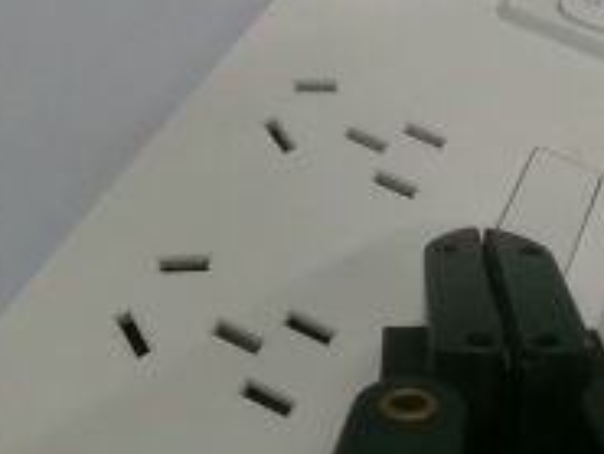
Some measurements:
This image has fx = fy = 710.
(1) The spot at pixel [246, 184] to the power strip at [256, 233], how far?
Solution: 0.4 inches
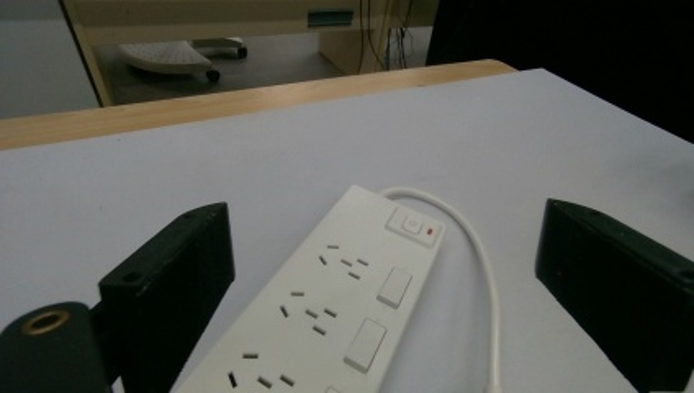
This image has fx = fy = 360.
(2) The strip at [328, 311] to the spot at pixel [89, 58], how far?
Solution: 54.6 inches
